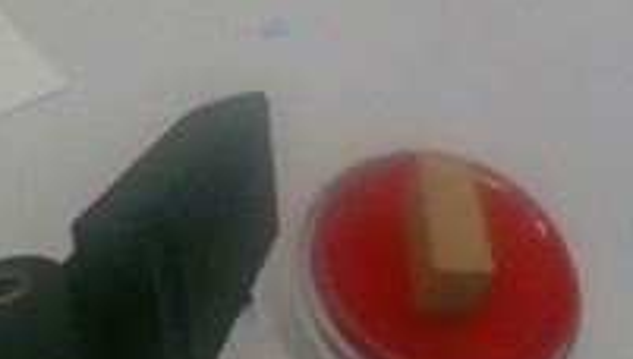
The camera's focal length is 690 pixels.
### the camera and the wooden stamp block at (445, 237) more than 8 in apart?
Nope

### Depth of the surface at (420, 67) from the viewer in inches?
Roughly 10.2 in

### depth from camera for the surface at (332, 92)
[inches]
Roughly 9.5 in

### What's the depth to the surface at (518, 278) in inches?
Roughly 7.3 in

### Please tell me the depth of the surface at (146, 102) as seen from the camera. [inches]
Roughly 8.7 in

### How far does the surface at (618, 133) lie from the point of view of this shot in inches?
Roughly 10.1 in

